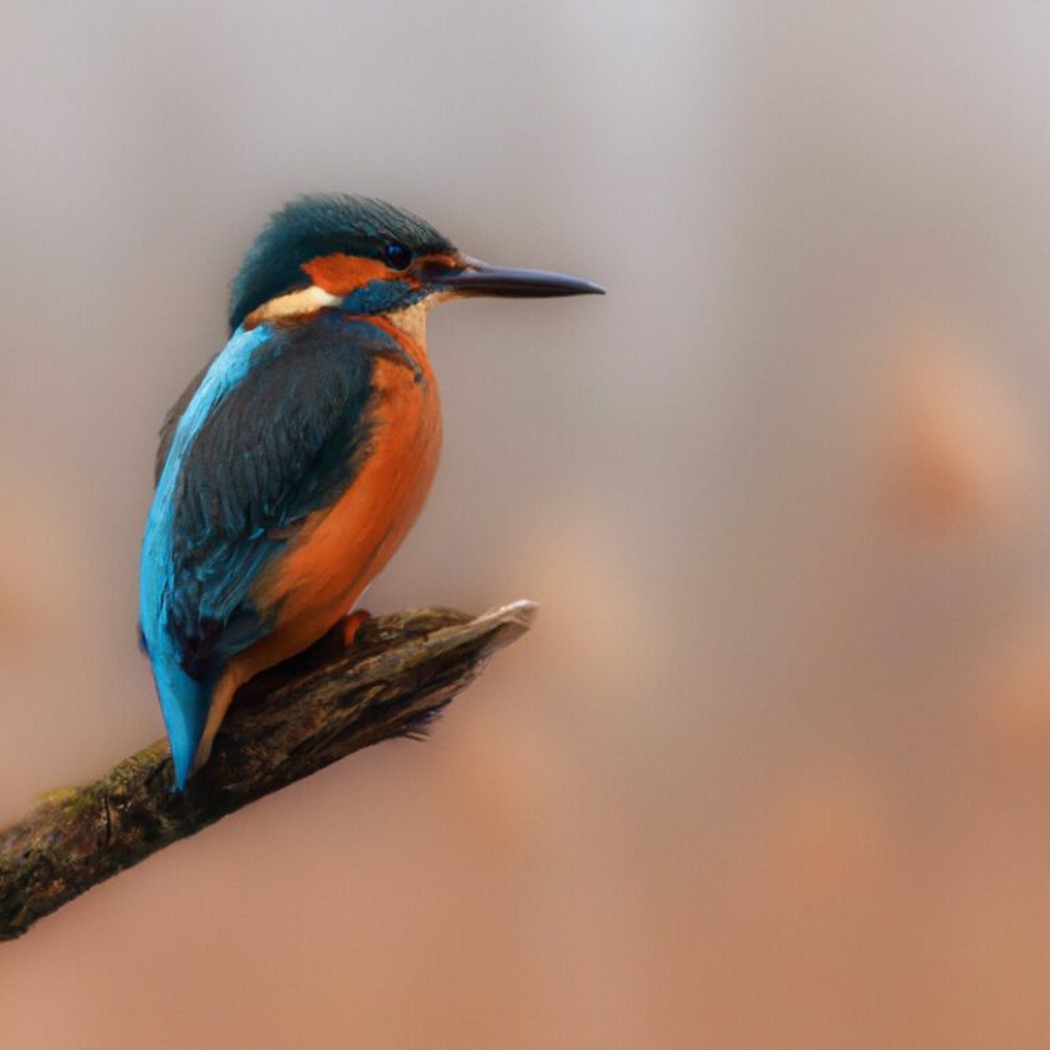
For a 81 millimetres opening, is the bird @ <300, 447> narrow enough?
yes
